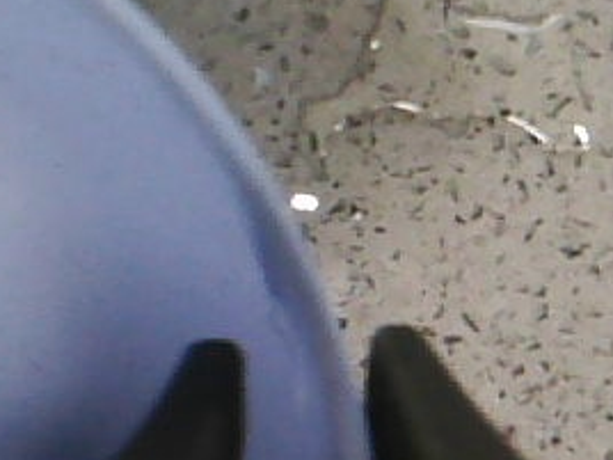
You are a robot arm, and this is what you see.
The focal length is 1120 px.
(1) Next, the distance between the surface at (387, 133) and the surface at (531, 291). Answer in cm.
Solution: 3.4 centimeters
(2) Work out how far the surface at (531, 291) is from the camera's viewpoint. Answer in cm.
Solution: 17.9 centimeters
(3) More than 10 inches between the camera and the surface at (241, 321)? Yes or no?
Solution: No
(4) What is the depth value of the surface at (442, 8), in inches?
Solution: 6.7 inches
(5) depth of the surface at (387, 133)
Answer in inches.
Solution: 6.9 inches
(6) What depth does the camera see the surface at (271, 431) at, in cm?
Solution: 15.4 centimeters
